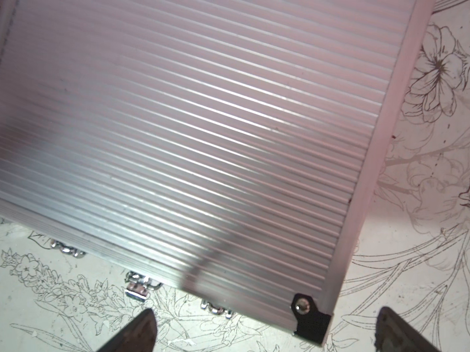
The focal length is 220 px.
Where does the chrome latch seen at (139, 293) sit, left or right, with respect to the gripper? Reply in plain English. To reach the chrome latch seen at (139, 293), the hand has to go left.
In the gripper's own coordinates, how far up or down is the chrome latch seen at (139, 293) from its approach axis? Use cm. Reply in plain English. In the end effector's frame, the vertical correction needed to align with the chrome latch seen at (139, 293) is 6.1 cm down.
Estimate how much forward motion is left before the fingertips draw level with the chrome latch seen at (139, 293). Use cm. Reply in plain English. Moving straight along its axis, the tool tip reaches the level of the chrome latch seen at (139, 293) after 6.7 cm.
